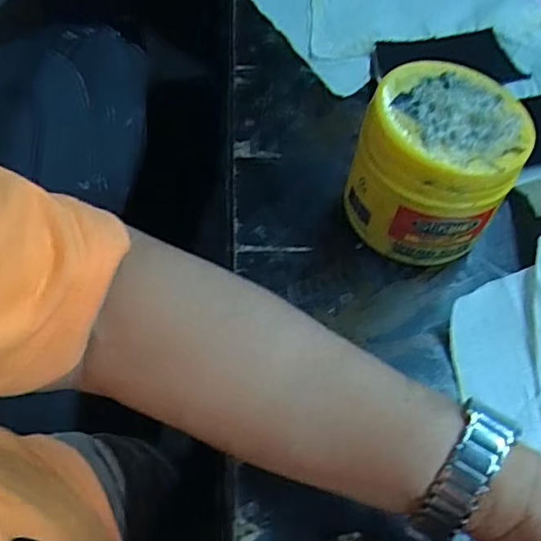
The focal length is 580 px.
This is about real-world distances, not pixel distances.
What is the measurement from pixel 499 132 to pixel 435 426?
174mm

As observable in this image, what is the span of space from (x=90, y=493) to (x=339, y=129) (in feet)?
1.01

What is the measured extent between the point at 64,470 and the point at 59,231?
0.719ft

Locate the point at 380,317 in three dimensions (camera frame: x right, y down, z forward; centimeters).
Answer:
(6.9, 2.9, 35.9)

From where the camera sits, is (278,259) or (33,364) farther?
(278,259)

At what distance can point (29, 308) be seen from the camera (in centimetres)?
21.8

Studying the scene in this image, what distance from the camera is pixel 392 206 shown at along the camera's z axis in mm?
331

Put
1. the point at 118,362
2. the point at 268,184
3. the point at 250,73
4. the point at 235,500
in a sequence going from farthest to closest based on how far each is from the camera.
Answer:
1. the point at 250,73
2. the point at 268,184
3. the point at 235,500
4. the point at 118,362

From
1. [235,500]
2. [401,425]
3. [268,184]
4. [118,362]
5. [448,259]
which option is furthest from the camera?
[268,184]

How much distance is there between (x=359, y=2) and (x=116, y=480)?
0.42 m

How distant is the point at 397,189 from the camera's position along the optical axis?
318mm

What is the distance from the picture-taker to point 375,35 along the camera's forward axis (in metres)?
0.46

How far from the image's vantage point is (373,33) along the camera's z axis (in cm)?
46.3

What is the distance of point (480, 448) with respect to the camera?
0.696 ft

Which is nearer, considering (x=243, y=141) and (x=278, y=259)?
(x=278, y=259)

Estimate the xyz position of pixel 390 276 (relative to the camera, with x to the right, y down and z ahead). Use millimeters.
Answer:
(78, 4, 373)

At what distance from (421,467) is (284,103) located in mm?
312

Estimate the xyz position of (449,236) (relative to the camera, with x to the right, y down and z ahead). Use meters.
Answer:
(0.106, -0.020, 0.340)

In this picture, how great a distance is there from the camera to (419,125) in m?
0.31

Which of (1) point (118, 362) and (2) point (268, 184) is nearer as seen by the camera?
(1) point (118, 362)

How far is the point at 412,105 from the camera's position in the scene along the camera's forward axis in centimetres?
31.3

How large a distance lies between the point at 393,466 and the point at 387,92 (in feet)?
0.65

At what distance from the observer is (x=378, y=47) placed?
0.46m
